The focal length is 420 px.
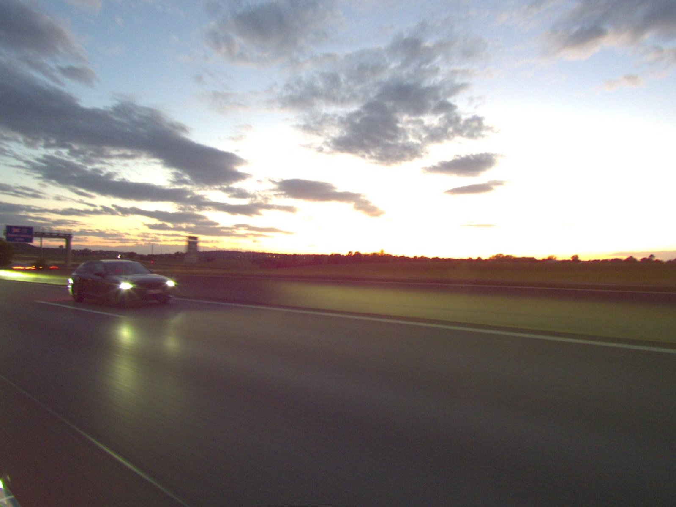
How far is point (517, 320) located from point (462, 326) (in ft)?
3.45

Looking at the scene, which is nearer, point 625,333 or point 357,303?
point 625,333

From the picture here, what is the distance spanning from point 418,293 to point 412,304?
300 mm

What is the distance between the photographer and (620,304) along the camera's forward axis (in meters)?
7.99

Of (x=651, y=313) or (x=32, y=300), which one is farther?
(x=32, y=300)

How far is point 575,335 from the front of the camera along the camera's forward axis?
8.01 meters

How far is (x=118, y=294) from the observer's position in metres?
14.3

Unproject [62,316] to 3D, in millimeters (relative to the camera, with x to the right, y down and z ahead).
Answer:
(-7345, 1624, 10709)

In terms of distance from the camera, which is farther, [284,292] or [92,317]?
[284,292]

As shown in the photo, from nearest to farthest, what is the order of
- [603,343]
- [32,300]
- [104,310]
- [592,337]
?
[603,343] < [592,337] < [104,310] < [32,300]

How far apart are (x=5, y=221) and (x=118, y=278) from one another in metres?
75.9

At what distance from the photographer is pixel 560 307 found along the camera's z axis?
8540 millimetres

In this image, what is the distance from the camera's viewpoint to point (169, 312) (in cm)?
1154

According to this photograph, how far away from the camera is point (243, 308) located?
1232 centimetres

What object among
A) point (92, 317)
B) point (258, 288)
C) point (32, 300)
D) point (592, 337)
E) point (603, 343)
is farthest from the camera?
point (32, 300)

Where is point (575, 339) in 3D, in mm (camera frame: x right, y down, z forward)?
(4062, 1437, 7601)

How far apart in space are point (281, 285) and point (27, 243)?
8132cm

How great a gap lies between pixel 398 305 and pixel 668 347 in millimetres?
5109

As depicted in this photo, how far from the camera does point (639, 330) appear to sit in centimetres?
771

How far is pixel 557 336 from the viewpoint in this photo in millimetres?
7786

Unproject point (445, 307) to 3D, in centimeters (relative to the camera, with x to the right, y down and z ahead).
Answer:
(243, 120, 985)

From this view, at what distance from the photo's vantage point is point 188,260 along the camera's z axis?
51.6 m

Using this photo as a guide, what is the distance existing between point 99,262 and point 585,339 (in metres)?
16.0
